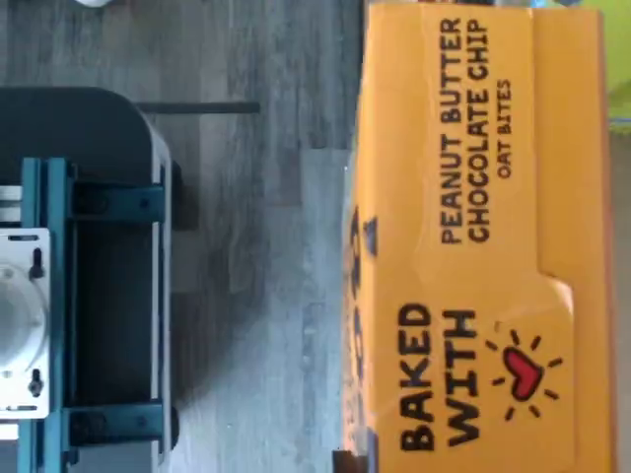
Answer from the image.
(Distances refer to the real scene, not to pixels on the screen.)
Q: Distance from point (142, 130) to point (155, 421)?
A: approx 32.1 centimeters
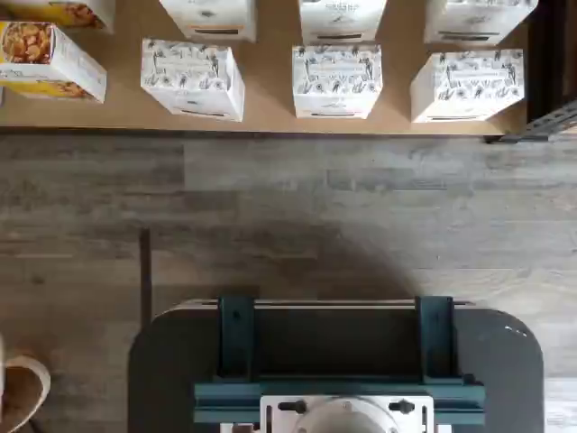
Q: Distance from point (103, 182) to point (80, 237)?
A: approx 11.0 centimeters
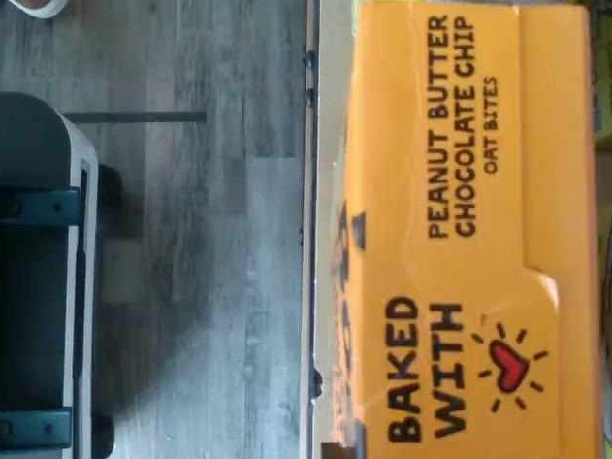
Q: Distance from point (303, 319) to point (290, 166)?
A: approx 26.9 centimeters
